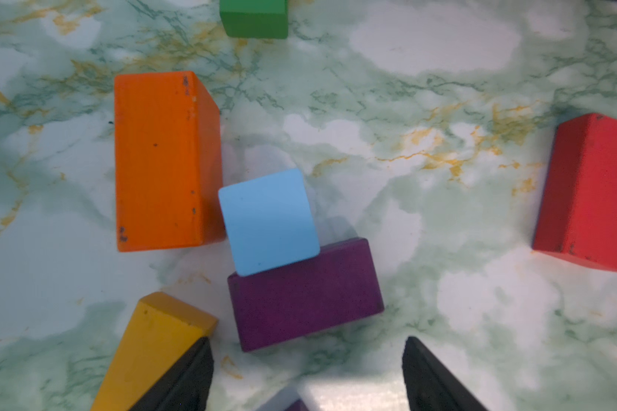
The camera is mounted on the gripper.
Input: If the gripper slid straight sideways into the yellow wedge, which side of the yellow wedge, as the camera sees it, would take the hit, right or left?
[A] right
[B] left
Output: [A]
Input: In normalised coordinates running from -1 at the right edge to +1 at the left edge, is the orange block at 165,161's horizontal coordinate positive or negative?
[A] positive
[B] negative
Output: [A]
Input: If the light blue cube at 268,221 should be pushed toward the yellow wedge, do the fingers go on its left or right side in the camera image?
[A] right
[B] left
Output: [A]
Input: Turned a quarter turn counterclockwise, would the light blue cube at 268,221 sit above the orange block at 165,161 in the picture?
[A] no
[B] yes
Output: [B]
